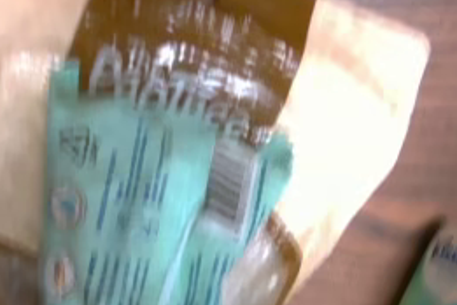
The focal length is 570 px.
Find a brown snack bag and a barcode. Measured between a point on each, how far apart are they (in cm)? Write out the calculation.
Brown snack bag: at (251, 51), depth ≈ 18.0 cm
Barcode: at (226, 198), depth ≈ 16.5 cm
Difference across the image ≈ 4.7 cm
Depth difference = 18.0 - 16.5 = 1.5 cm
Total distance = √(difference across the image² + depth difference²) = √(4.7² + 1.5²) = 4.9 cm
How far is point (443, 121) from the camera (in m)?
0.196
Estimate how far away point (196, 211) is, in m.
0.162
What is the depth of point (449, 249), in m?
0.185
